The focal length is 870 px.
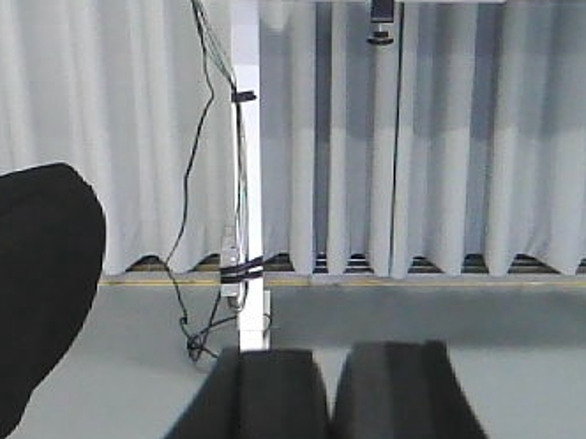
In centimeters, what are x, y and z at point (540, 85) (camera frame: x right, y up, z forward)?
(54.9, 29.7, 190.1)

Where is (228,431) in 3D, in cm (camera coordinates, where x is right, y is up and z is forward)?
(-0.7, -2.3, 9.6)

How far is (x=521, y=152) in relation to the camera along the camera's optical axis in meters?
1.939

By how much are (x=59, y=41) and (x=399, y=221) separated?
84.1cm

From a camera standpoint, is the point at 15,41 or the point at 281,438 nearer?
the point at 281,438

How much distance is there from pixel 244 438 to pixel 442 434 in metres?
0.021

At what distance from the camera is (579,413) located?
5.345 ft

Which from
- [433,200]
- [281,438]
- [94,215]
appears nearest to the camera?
[281,438]

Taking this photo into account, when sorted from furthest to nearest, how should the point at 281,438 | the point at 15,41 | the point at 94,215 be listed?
the point at 15,41, the point at 94,215, the point at 281,438

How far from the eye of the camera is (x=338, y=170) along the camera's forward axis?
6.332 feet

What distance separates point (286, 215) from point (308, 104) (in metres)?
0.292

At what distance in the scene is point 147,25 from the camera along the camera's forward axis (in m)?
1.821

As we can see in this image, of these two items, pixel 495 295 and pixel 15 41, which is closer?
pixel 15 41

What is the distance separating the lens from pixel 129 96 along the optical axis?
1924 mm

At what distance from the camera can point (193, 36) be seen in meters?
1.842

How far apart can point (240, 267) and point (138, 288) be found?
59.3 centimetres

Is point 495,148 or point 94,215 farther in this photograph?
point 495,148

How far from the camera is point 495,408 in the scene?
1639mm

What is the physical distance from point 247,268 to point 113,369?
415mm

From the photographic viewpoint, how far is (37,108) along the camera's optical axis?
1.900m

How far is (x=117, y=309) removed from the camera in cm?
197.3

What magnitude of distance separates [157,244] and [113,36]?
0.494m

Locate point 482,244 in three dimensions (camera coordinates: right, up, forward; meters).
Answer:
(0.451, -0.059, 2.058)
